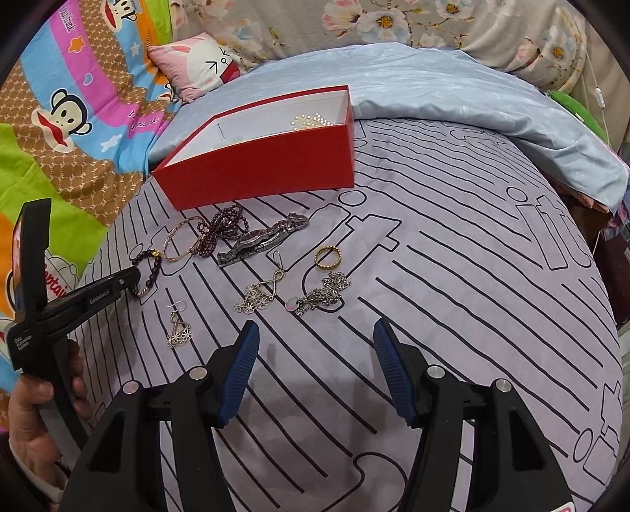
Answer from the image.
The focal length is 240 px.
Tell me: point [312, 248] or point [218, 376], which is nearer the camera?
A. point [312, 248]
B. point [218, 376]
B. point [218, 376]
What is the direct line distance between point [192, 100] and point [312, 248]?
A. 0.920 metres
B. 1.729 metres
A. 0.920 metres
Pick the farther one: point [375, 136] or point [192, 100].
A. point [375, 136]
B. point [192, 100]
B. point [192, 100]
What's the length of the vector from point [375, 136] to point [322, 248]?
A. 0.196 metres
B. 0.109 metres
A. 0.196 metres
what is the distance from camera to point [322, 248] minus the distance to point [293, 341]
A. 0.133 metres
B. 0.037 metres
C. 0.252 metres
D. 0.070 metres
B. 0.037 metres
